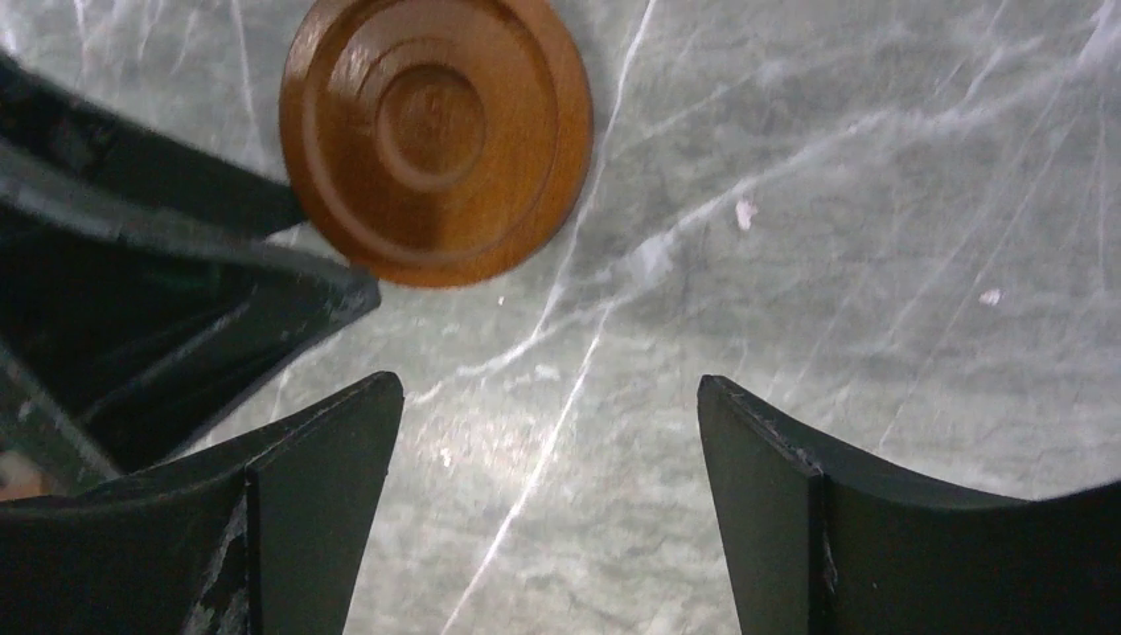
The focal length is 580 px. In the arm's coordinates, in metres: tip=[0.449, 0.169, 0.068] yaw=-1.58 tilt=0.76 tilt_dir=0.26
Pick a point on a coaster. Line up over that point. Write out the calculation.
Coaster: pixel (438, 99)
Where the gripper would land: (593, 346)
Gap right in the picture ≈ -0.051 m
Gap up in the picture ≈ 0.084 m
Picture right, in the arm's axes = (cos(yaw), sin(yaw)) = (cos(-1.58), sin(-1.58)) = (-0.009, -1.000)
Picture up, in the arm's axes = (-sin(yaw), cos(yaw)) = (1.000, -0.009)
Move = gap right × picture right + gap up × picture up = -0.051 × (-0.009, -1.000) + 0.084 × (1.000, -0.009) = (0.084, 0.050) m
New position = tip + move = (0.449, 0.169) + (0.084, 0.050) = (0.533, 0.219) m
Length of the move = √(0.084² + 0.050²) = 0.098 m
Already lined up (within 0.02 m)? 0.098 ≥ 0.02, so no
